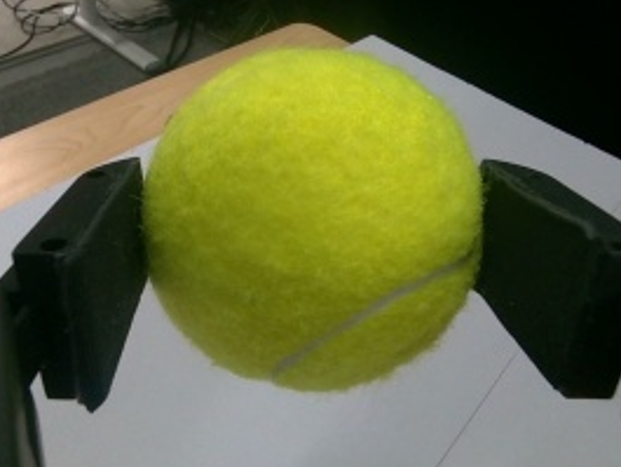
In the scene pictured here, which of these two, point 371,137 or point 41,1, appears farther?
point 41,1

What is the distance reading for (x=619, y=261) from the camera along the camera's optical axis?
78 millimetres

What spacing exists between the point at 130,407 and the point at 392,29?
124.4 centimetres

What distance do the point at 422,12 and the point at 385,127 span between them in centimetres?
124.7

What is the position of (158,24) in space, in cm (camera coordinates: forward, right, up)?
(194.5, -59.4, 81.1)

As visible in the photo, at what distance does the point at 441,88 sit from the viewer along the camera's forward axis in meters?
0.528

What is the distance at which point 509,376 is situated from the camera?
30.3 centimetres

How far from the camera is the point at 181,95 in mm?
489

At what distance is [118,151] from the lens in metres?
0.419

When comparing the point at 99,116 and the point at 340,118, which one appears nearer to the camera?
the point at 340,118

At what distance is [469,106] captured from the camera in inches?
20.09

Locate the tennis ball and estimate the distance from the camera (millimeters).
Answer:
[312,214], 88 millimeters

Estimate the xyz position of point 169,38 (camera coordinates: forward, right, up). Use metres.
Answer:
(1.885, -0.530, 0.732)

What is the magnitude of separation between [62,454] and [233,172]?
205mm

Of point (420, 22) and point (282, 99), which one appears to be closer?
point (282, 99)

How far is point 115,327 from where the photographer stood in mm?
90

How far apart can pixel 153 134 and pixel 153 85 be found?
0.263ft

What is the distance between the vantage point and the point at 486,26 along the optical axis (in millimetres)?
1085
